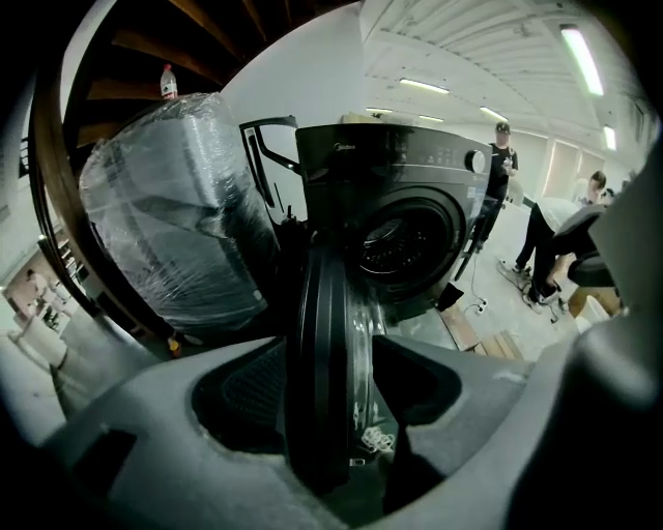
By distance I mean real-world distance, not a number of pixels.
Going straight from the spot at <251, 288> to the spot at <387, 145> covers 64.3 centimeters.
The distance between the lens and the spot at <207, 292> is 48.7 centimeters.
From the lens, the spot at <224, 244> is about 46.0 centimeters away.
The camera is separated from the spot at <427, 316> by 80.9 centimeters.
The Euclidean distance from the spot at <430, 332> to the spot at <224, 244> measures 103.9 centimeters.
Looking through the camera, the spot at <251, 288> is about 57.3 centimeters away.
